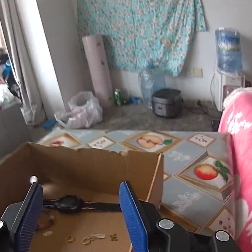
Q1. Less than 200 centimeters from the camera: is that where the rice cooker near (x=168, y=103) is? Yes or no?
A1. yes

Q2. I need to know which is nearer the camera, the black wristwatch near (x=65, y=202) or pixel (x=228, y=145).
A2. the black wristwatch near (x=65, y=202)

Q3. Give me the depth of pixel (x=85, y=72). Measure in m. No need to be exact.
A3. 2.11 meters

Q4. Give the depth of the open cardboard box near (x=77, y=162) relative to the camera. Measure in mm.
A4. 367 millimeters

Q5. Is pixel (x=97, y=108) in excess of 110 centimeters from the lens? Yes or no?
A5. yes

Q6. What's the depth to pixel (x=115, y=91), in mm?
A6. 2056 millimeters

